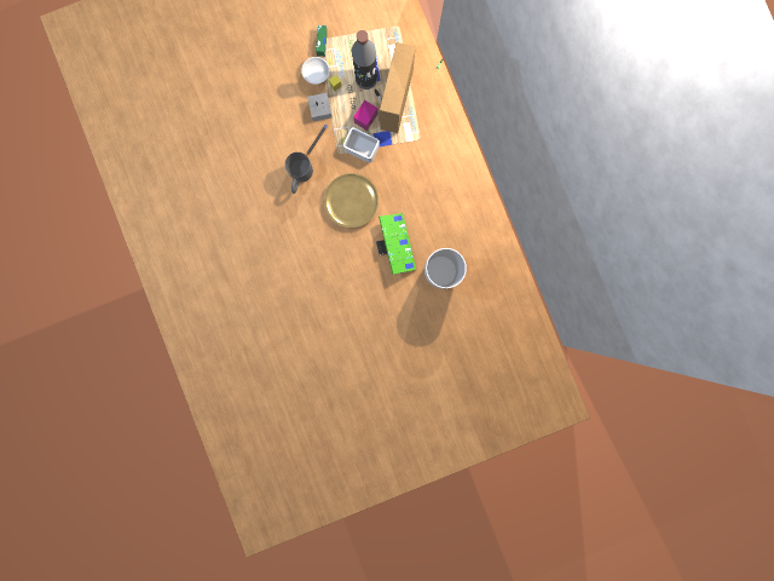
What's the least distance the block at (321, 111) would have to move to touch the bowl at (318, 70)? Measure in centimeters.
3.6 cm
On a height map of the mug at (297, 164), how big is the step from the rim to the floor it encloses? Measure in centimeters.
5.3 cm
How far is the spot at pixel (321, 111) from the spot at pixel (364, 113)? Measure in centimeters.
12.8 cm
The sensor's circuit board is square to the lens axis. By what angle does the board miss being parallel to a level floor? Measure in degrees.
2 degrees
